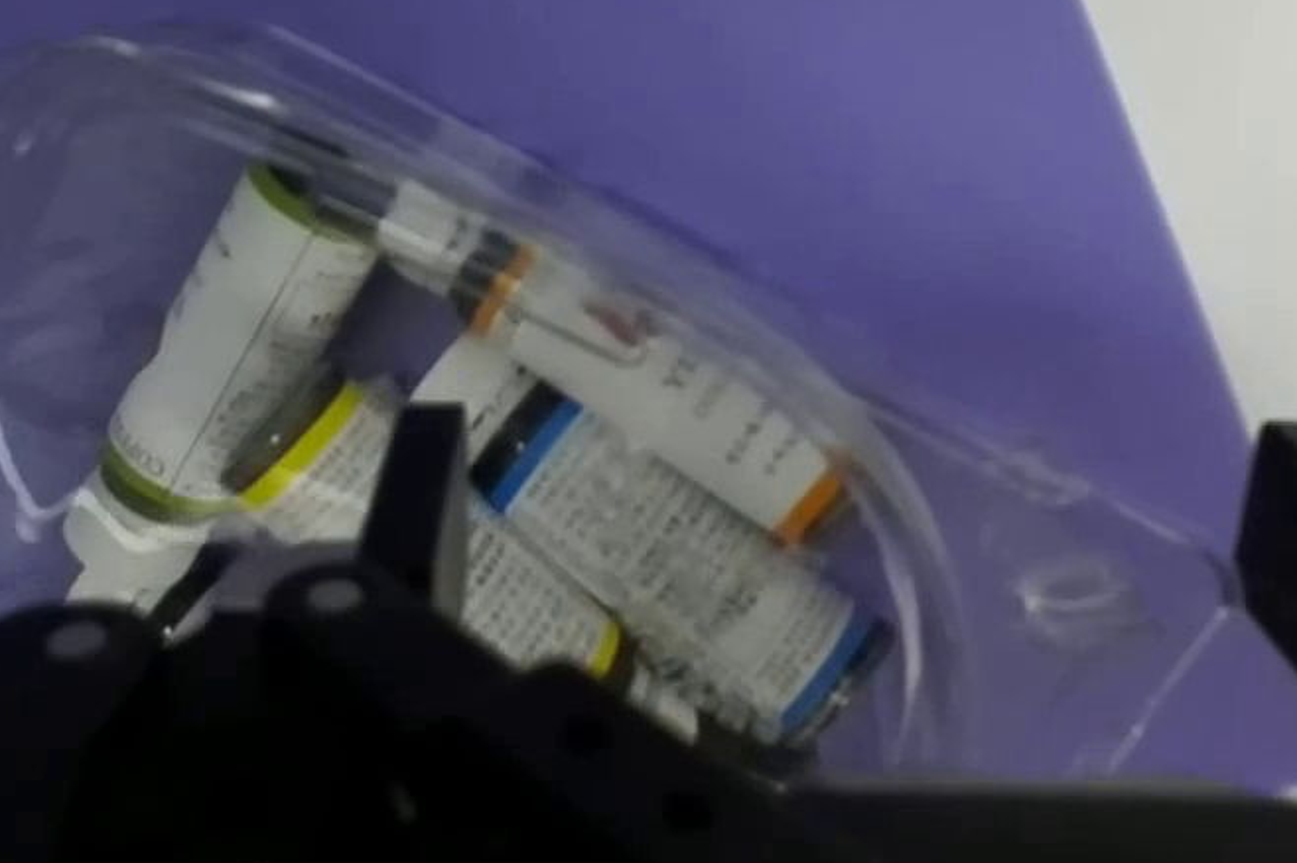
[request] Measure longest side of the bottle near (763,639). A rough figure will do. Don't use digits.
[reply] Eight centimetres
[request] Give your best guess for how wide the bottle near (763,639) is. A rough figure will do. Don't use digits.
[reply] Two centimetres
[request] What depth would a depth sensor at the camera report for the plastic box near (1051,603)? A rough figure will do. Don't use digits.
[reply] Sixteen centimetres
